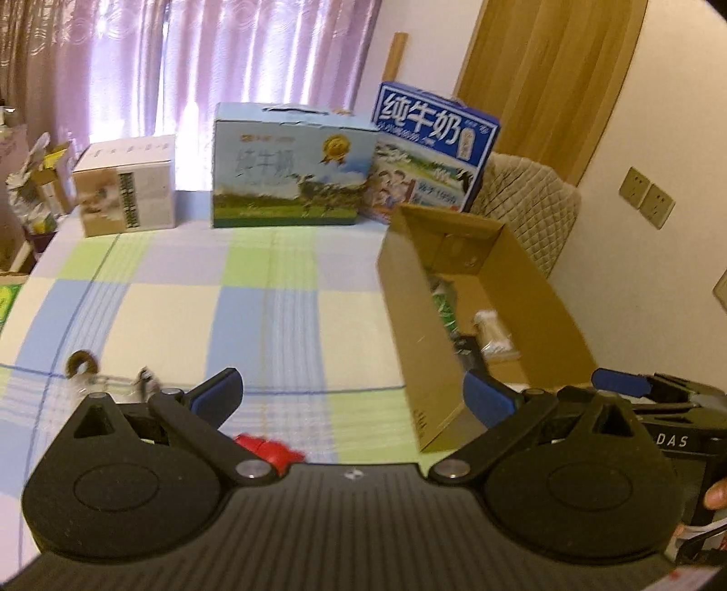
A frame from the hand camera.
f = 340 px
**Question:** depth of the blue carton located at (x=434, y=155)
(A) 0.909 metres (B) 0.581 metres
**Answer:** B

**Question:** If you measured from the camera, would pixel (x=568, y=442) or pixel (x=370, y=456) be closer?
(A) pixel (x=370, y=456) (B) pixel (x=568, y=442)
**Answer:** B

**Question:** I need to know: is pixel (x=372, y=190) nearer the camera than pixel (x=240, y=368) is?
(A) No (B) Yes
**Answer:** A

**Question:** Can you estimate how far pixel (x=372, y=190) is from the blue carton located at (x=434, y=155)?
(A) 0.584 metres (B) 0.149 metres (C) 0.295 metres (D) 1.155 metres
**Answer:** B

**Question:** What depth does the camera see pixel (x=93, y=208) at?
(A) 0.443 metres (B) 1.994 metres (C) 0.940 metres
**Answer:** A

